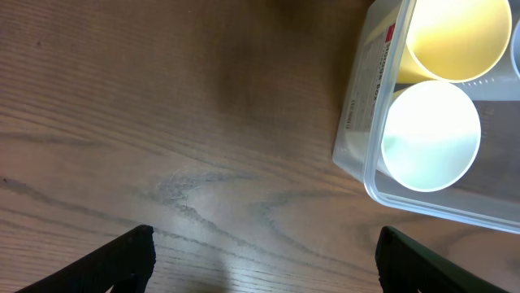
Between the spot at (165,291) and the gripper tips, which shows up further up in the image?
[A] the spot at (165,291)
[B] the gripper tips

B

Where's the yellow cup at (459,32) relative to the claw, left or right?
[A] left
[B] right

B

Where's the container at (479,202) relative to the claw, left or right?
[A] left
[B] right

B

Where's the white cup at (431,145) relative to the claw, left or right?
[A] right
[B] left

A

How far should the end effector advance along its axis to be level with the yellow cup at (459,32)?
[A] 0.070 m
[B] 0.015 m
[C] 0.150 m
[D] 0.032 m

C

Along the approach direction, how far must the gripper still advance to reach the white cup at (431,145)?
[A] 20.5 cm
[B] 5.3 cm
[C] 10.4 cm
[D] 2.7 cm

C

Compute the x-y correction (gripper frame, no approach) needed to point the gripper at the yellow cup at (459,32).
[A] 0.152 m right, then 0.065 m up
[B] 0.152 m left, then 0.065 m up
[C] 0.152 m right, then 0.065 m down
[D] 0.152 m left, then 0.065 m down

A

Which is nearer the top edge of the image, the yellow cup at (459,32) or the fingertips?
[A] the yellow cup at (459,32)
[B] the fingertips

A

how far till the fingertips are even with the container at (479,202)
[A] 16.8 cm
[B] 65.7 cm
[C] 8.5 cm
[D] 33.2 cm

A

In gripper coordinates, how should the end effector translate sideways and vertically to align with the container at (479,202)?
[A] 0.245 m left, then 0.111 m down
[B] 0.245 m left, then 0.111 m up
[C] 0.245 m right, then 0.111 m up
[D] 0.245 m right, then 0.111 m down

D

